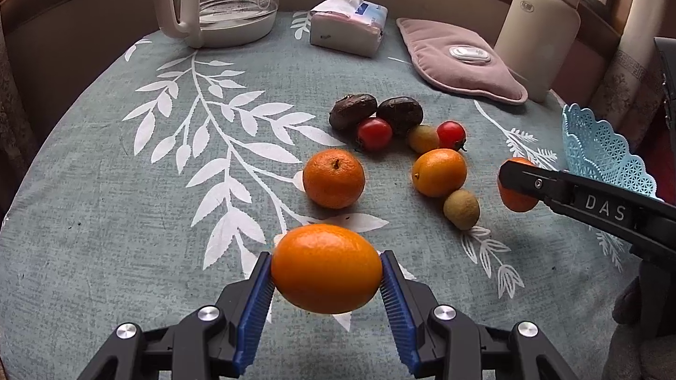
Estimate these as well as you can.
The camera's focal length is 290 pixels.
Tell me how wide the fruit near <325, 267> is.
Around 4.2 centimetres across.
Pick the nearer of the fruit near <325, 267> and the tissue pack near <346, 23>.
The fruit is closest.
